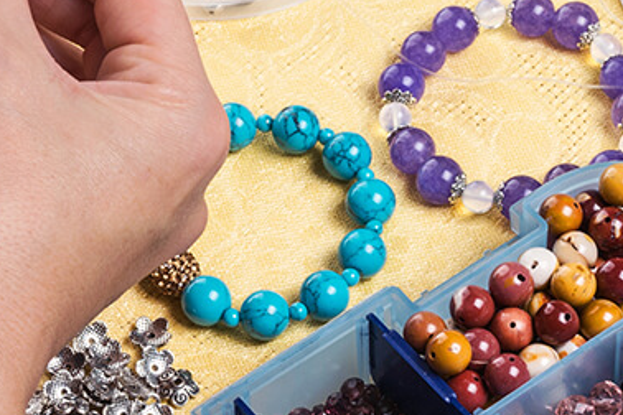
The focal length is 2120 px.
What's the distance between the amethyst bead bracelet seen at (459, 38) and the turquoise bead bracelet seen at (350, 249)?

About 68 millimetres.

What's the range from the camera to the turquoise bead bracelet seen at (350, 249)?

About 492 millimetres.

